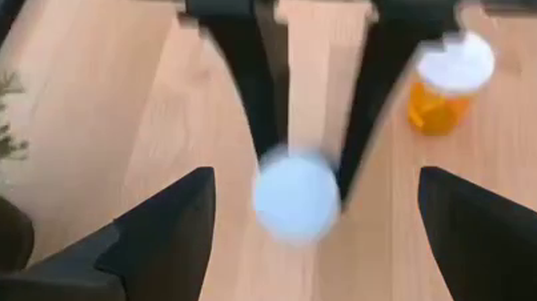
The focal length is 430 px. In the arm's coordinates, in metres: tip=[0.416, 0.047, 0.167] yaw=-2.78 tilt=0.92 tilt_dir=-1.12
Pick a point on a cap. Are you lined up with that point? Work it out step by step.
Cap: pixel (297, 196)
Going straight down, the gripper lands at: (323, 216)
Gap right in the picture ≈ -0.007 m
Gap up in the picture ≈ 0.006 m
Picture right, in the arm's axes = (cos(yaw), sin(yaw)) = (cos(-2.78), sin(-2.78)) = (-0.935, -0.354)
Picture up, in the arm's axes = (-sin(yaw), cos(yaw)) = (0.354, -0.935)
Move = gap right × picture right + gap up × picture up = -0.007 × (-0.935, -0.354) + 0.006 × (0.354, -0.935) = (0.009, -0.003) m
Target = tip + move = (0.416, 0.047) + (0.009, -0.003) = (0.425, 0.044) m
Length of the move = √(0.009² + (-0.003)²) = 0.009 m
Lined up (within 0.02 m)? 0.009 < 0.02, so yes
